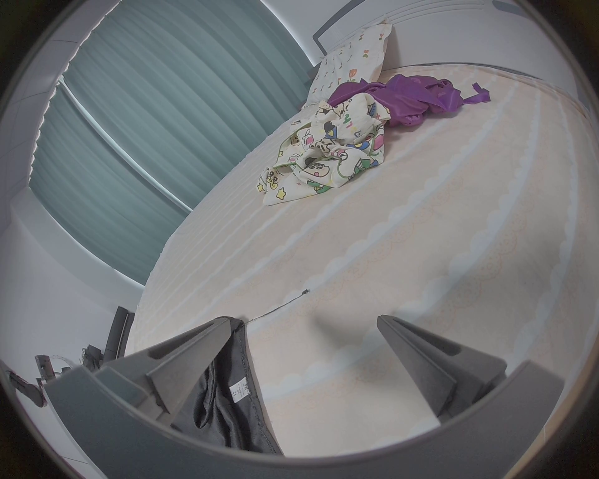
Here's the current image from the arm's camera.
What is the depth value of the spot at pixel [166, 291]?
(A) 10 centimeters
(B) 22 centimeters
(C) 5 centimeters
(D) 46 centimeters
-> D
How much is the distance from the spot at pixel [243, 182] to the spot at pixel [249, 269]?
(A) 46 centimeters
(B) 98 centimeters
-> A
camera to the spot at pixel [163, 180] distance pls
(A) 120 centimeters
(B) 229 centimeters
-> A
how far is the spot at pixel [166, 291] from the spot at pixel [373, 150] in real life
(A) 132 centimeters
(B) 70 centimeters
(C) 464 centimeters
(D) 247 centimeters
-> B
From this vantage point, how far off is the spot at pixel [383, 219]?
(A) 29 centimeters
(B) 5 centimeters
(C) 8 centimeters
(D) 16 centimeters
-> D
Is the spot at pixel [373, 150] nearer the camera than the spot at pixel [347, 345], or is it the reverse?
(A) the spot at pixel [347, 345]
(B) the spot at pixel [373, 150]
-> A
From the camera's point of view, which is nearer: the spot at pixel [243, 182] or the spot at pixel [249, 269]?
(A) the spot at pixel [249, 269]
(B) the spot at pixel [243, 182]
-> A
